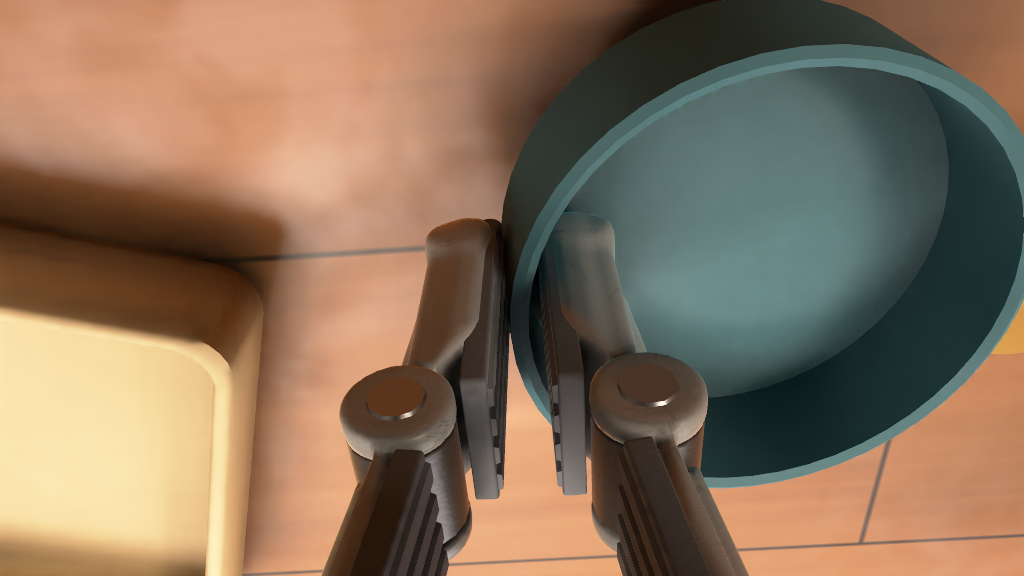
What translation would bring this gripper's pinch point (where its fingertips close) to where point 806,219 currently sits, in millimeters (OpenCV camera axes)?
(54, -18, 14)

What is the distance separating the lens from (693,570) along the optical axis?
8.0 centimetres

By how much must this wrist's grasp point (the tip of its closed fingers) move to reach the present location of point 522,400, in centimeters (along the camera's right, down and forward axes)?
(0.1, 2.3, 6.4)

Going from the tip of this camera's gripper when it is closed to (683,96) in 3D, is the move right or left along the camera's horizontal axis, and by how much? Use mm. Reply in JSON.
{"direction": "right", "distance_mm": 22}

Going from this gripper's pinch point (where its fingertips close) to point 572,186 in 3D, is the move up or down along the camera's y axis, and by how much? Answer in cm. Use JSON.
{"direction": "up", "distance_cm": 2.0}

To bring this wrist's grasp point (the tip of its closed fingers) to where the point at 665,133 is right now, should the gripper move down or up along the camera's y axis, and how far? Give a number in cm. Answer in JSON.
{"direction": "up", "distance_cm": 3.2}

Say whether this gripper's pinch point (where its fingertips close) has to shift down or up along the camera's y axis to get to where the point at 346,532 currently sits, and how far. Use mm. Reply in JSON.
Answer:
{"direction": "down", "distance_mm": 21}

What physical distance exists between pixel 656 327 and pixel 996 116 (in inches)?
2.79

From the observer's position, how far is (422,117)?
0.158 meters

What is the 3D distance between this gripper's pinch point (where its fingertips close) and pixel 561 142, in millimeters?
31

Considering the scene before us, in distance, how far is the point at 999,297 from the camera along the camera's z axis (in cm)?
13.7

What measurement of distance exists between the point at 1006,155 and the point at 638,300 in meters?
0.067

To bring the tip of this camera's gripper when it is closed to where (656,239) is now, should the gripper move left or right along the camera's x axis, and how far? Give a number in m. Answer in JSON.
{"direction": "right", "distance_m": 0.025}

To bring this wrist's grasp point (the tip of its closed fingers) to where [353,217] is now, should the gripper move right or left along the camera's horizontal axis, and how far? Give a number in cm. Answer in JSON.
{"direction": "left", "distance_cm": 3.6}

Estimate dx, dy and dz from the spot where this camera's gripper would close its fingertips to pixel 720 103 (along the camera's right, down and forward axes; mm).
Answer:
(34, -37, 0)

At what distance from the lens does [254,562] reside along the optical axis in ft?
0.773

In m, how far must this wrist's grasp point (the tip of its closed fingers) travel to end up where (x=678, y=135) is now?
0.042

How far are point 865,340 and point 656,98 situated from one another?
0.283 ft

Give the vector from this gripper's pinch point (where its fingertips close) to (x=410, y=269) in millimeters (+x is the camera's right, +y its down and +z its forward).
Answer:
(-25, -9, 42)

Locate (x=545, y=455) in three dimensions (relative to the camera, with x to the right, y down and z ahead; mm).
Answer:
(9, 45, 211)
